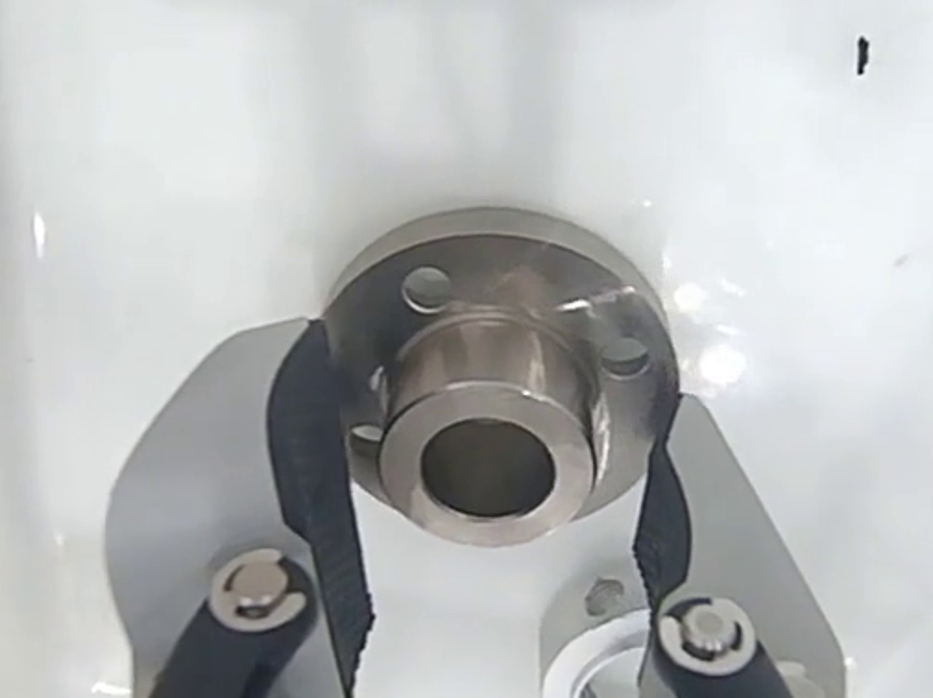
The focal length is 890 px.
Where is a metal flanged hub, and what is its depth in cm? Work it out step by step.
Pixel: (507, 355)
Edge pixels: (476, 209), (536, 536)
Size in the image = √((536 − 476)² + (536 − 209)²) = 332 px
True size ≈ 4.6 cm
Distance = focal length × true size / size in the image = 890 × 4.6 / 332 = 12.3 cm
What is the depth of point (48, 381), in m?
0.143
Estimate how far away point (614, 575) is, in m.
0.167
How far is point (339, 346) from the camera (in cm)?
12.5
